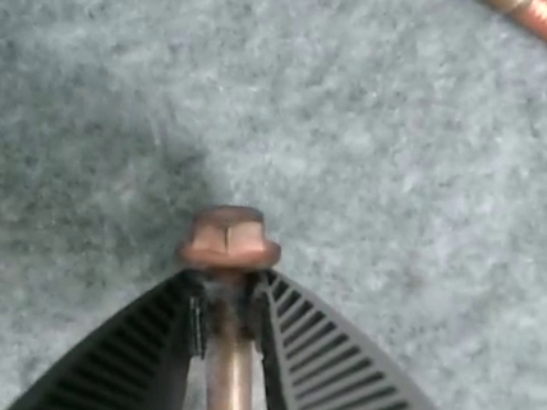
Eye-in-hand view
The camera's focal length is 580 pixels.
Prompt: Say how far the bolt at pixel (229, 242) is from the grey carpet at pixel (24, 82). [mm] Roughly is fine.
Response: 65mm

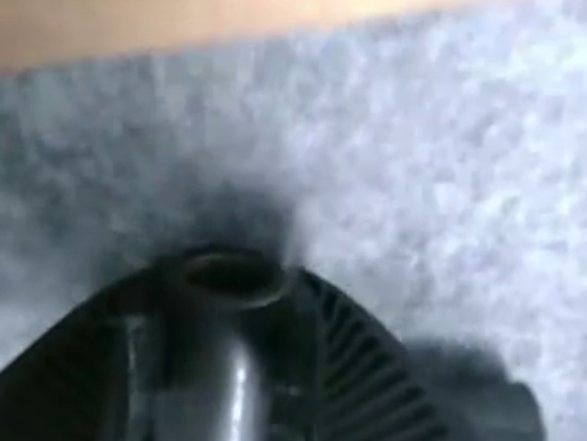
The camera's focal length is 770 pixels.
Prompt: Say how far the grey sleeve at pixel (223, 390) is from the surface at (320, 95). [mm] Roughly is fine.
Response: 43mm

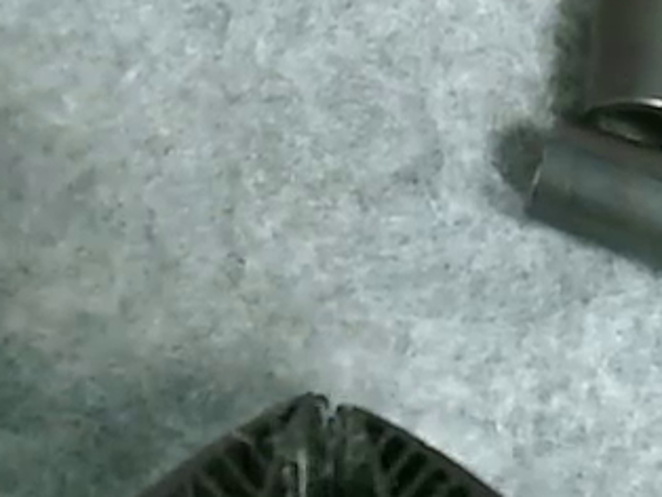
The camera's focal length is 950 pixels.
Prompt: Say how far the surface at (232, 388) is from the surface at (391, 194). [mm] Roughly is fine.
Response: 40mm

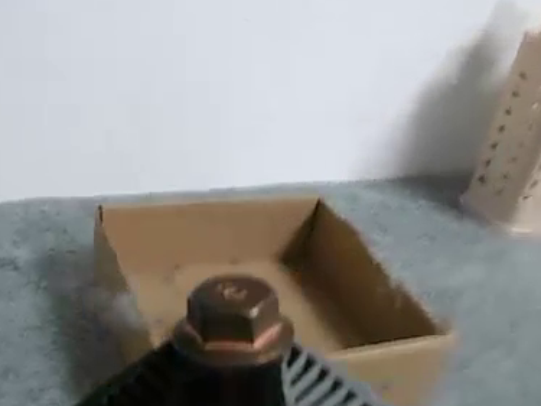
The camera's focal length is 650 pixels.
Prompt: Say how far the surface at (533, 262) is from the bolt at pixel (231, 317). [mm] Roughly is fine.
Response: 478mm

